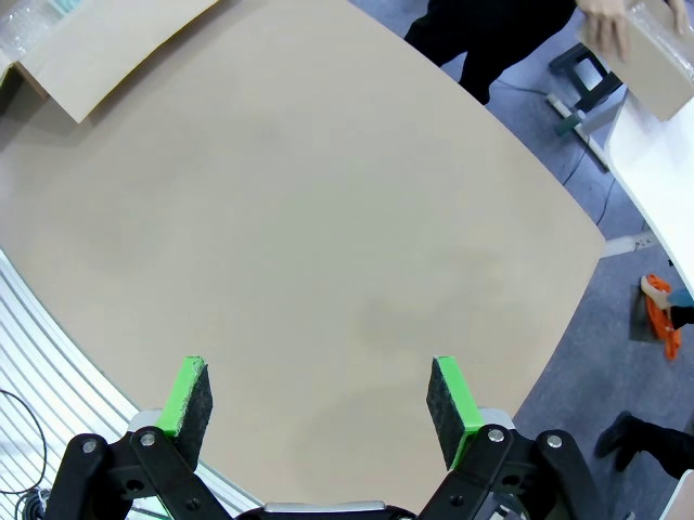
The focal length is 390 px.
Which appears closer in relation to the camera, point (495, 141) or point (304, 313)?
point (304, 313)

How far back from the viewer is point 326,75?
47.4 cm

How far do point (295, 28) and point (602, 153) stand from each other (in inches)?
72.82

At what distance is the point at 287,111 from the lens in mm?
456

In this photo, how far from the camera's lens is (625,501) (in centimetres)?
150.3

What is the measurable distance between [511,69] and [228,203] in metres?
1.815

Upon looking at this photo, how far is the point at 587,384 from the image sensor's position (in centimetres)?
151.9

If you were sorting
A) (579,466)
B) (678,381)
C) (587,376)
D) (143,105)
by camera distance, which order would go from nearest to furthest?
1. (579,466)
2. (143,105)
3. (587,376)
4. (678,381)

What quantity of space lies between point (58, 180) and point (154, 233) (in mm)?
163

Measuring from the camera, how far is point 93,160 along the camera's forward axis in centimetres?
40.5

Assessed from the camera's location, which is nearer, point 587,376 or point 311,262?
point 311,262

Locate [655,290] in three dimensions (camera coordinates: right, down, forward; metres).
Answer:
(1.616, 0.118, 1.613)

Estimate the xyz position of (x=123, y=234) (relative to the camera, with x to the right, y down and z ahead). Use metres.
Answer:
(-0.260, -0.039, 0.404)

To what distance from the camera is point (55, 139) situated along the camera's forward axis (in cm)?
39.8

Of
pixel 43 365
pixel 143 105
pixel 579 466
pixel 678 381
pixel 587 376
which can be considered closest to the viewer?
pixel 579 466

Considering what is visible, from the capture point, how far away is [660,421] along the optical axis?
5.291ft

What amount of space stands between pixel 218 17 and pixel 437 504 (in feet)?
1.957

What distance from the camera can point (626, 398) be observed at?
1563mm

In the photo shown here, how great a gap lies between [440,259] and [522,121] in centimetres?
151.4

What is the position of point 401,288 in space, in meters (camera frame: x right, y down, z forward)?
(0.064, 0.024, 0.462)

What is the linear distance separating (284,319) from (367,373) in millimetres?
113

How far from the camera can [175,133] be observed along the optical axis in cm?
42.5

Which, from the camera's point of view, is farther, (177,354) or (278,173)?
(278,173)
